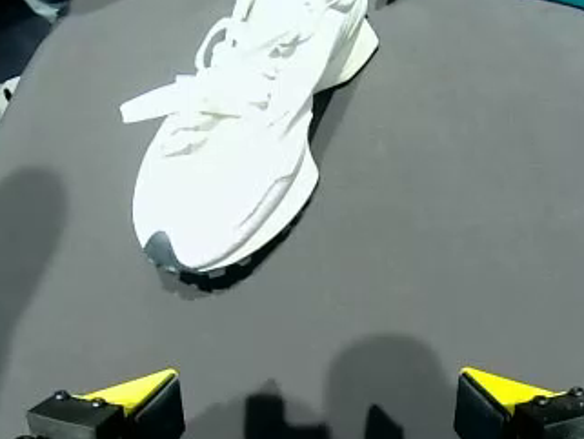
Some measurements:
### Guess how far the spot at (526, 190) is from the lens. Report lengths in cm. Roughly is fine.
around 26 centimetres

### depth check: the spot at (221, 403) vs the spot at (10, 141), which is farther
the spot at (10, 141)

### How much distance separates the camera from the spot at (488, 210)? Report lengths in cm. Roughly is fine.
around 25 centimetres

